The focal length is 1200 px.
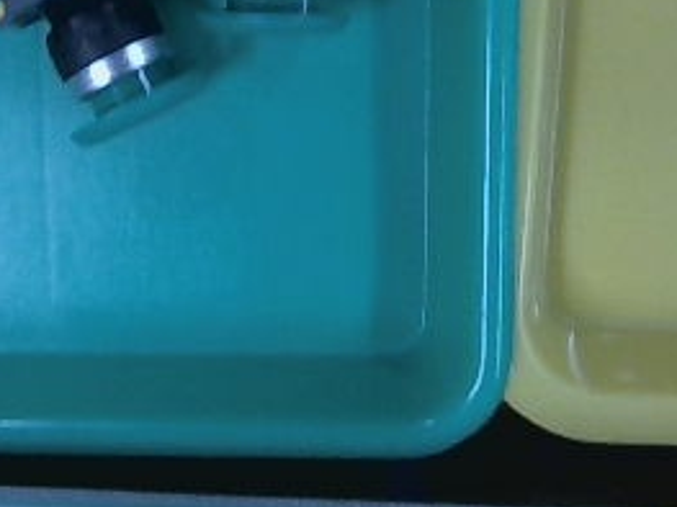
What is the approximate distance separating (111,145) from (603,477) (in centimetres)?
16.2

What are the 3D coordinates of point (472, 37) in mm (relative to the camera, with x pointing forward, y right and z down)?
(297, 34, -54)

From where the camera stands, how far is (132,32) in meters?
0.288

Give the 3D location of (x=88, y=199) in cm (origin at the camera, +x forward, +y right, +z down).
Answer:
(32.8, -6.9, -1.5)

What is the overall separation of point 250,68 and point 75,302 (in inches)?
3.25

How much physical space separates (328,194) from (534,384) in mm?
74

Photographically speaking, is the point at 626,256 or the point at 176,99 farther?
the point at 626,256

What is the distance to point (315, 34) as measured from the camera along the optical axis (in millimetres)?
318

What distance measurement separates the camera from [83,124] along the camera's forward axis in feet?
1.058

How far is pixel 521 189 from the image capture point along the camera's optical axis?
30.7 cm

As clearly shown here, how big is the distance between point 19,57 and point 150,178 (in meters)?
0.048

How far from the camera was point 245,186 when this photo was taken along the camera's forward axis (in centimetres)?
32.8

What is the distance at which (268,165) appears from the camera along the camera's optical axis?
0.327m

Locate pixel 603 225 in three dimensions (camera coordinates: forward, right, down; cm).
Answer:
(34.0, 7.4, -0.8)

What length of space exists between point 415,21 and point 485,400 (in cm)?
10.1

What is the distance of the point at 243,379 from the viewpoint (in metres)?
0.334

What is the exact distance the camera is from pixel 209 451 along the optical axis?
0.322 meters

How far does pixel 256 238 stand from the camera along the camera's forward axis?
13.07 inches

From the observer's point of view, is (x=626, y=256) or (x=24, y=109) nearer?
(x=24, y=109)

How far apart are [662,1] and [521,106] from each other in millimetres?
57

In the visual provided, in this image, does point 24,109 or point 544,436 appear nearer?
point 24,109
